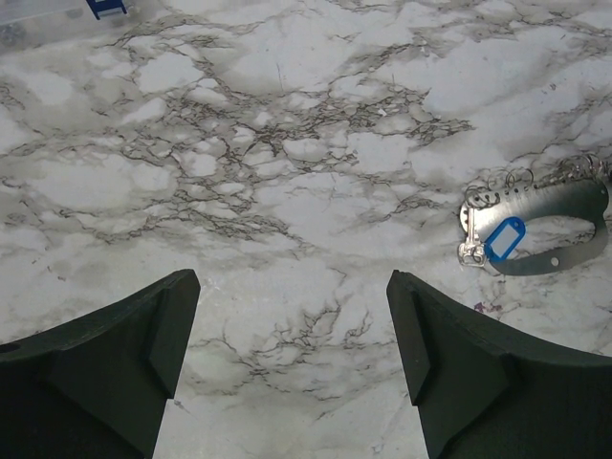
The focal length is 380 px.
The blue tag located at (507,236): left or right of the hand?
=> It's right for the blue tag located at (507,236).
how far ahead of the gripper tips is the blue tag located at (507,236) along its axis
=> Approximately 13.1 centimeters.
